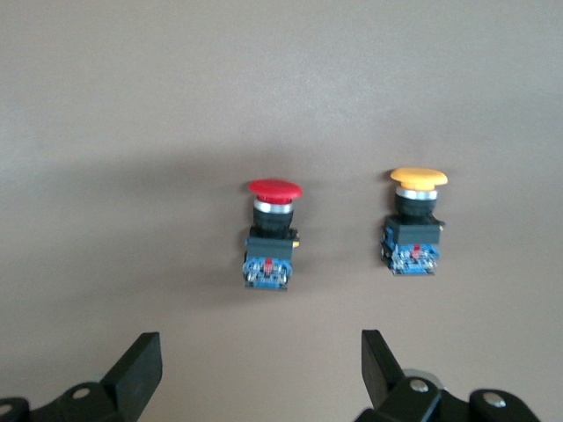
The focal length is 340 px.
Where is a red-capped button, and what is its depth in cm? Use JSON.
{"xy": [273, 191], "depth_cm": 23.0}
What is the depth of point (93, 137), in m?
0.24
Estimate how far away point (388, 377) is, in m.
0.11
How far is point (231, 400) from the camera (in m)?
0.30
